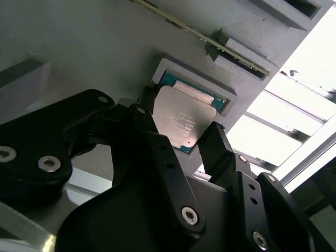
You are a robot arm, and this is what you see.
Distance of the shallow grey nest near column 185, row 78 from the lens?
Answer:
13.5 cm
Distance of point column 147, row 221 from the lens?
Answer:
6.4 cm
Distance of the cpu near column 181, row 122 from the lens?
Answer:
14.5 cm
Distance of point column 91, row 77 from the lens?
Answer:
14.8 cm
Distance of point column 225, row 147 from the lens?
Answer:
12.4 cm
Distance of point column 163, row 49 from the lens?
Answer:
13.6 cm
